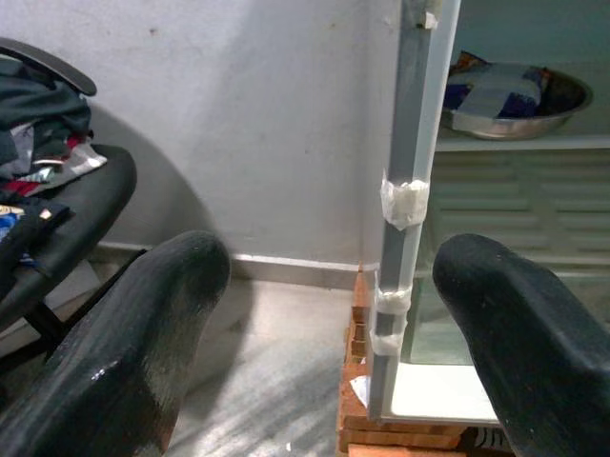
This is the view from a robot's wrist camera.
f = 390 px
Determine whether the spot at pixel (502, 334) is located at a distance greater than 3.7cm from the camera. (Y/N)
Y
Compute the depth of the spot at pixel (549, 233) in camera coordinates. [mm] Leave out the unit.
484
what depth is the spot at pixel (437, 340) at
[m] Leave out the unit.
0.584
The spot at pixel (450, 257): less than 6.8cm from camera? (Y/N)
N
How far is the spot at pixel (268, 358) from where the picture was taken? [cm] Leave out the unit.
92.9
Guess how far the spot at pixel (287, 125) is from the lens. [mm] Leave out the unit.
804
